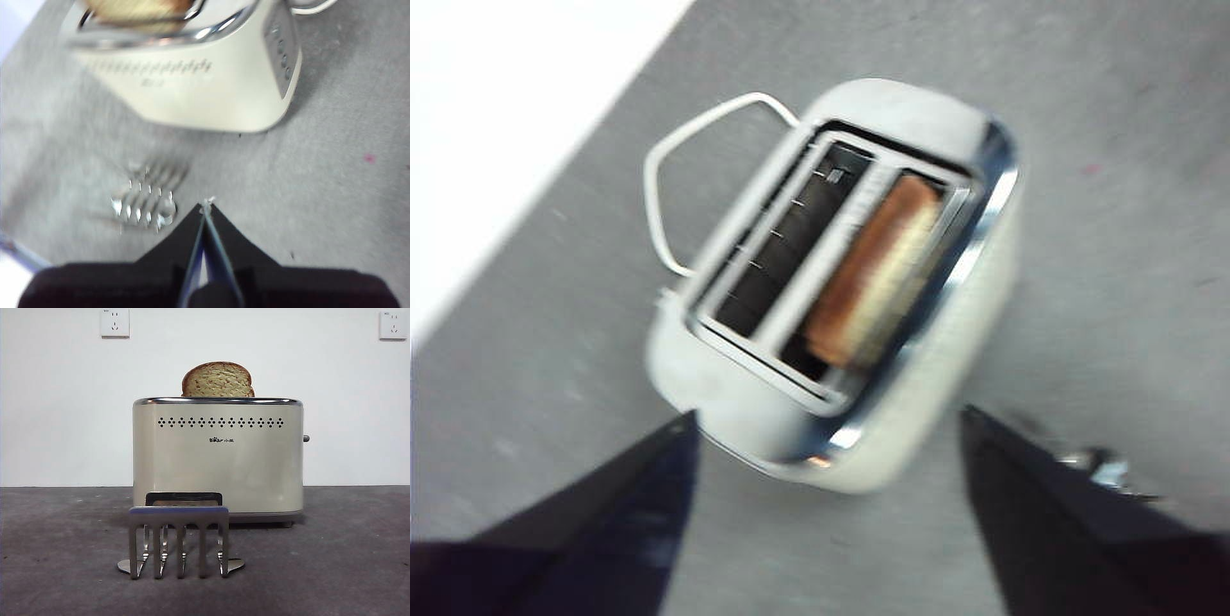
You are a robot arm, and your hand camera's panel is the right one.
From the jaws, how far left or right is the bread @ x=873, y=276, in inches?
With respect to the gripper tips, the lateral displacement of the bread @ x=873, y=276 is 0.9 inches to the right.

